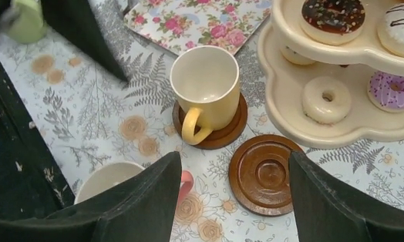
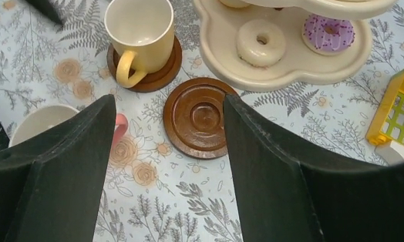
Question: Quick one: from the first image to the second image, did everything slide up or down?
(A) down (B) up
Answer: (B) up

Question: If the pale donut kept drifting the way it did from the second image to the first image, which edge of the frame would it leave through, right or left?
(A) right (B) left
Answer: (A) right

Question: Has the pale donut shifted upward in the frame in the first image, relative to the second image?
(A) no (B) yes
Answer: (A) no

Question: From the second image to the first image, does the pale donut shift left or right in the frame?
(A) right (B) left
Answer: (A) right

